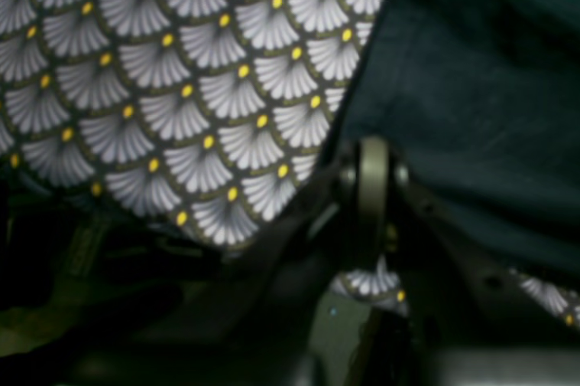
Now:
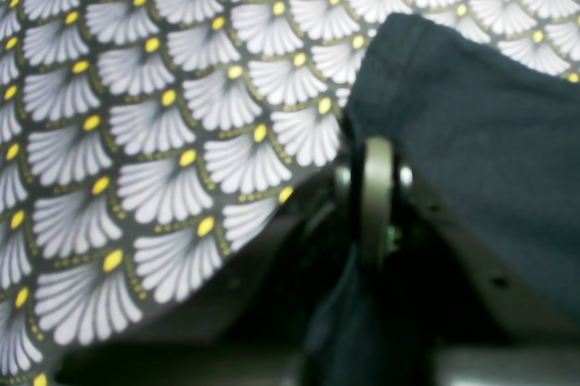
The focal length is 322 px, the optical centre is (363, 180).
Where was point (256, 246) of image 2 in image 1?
on the gripper
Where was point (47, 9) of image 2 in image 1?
out of view
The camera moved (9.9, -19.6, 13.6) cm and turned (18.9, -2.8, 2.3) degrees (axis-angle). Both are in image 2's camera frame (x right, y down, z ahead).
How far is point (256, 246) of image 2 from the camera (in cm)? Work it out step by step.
In image 1: it moves with the camera, so can't triangulate
Estimated depth: about 7.2 cm
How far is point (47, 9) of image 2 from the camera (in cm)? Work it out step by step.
In image 1: out of view, so can't triangulate
Estimated depth: about 13.6 cm
